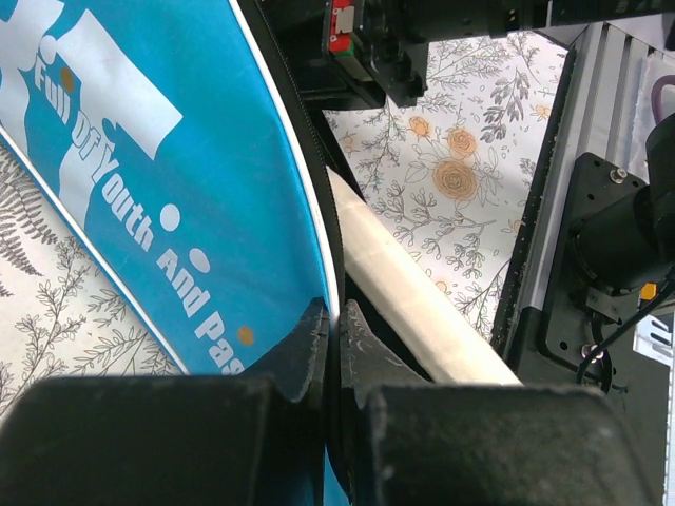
**Question:** quick check: pixel (x=171, y=133) or pixel (x=360, y=177) closer to cam?
**Answer:** Pixel (x=171, y=133) is closer.

**Question:** quick check: pixel (x=329, y=92) or pixel (x=309, y=462) closer to cam?
**Answer:** Pixel (x=309, y=462) is closer.

**Question:** quick check: pixel (x=655, y=352) or pixel (x=196, y=264) closer to cam?
**Answer:** Pixel (x=196, y=264) is closer.

**Question:** Let me know the depth of pixel (x=313, y=218).
**Answer:** Roughly 13.6 cm.

**Question:** How far would I have to move to get from pixel (x=655, y=352) to pixel (x=329, y=92) in a straight line?
**Answer:** I get 31.6 cm.

